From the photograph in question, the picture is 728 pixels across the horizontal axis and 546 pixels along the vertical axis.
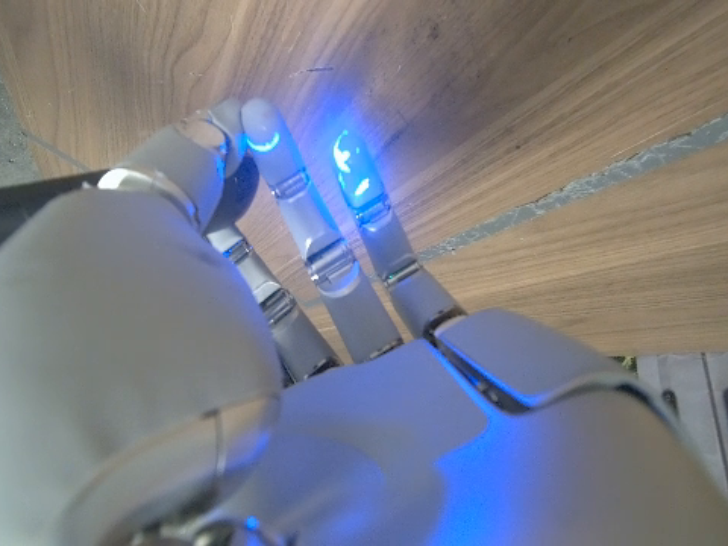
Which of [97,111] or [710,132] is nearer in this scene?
[710,132]

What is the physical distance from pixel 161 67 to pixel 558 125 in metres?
0.316

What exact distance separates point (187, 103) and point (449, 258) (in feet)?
0.998

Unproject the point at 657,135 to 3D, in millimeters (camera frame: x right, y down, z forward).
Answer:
(176, -76, 233)

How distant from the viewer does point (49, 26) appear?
0.276 metres

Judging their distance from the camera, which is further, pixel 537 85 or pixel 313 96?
pixel 313 96

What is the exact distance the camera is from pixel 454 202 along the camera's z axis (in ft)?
1.054

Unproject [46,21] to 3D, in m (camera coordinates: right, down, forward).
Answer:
(-0.283, -0.206, 0.273)

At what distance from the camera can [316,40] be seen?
0.232 metres

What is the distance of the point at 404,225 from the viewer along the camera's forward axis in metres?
0.364

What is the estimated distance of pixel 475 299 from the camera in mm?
445

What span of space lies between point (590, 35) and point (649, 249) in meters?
0.183

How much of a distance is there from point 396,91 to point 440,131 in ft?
0.142

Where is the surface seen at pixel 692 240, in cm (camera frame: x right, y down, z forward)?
(24.3, -2.2, 28.9)

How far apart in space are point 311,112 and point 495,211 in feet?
0.582

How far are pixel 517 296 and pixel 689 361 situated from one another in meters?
0.179

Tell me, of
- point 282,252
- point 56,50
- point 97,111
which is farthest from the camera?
point 282,252

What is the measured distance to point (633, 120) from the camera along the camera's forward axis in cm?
22.9

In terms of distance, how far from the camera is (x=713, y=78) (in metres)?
0.203

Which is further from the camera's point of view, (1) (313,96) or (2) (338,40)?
(1) (313,96)

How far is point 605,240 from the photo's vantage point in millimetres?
312

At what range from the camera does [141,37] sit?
0.862ft

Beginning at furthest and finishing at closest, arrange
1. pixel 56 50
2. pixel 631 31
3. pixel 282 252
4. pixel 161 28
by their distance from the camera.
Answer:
pixel 282 252 > pixel 56 50 > pixel 161 28 > pixel 631 31
